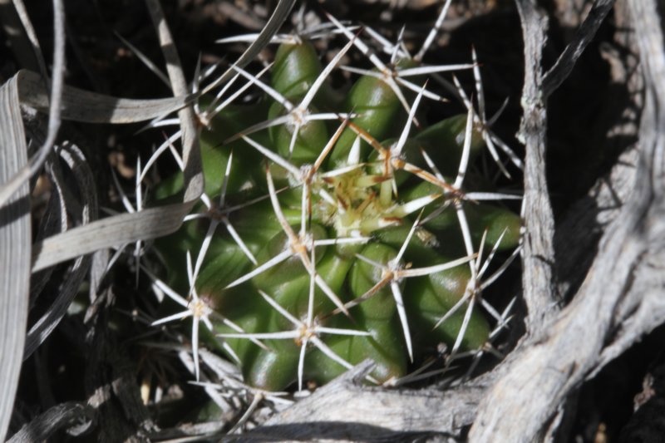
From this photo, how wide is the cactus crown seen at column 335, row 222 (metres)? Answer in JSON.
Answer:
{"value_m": 0.06}
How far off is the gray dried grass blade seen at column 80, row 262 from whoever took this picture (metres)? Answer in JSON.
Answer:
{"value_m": 0.17}
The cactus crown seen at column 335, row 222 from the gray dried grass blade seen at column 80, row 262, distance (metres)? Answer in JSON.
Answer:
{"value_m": 0.04}
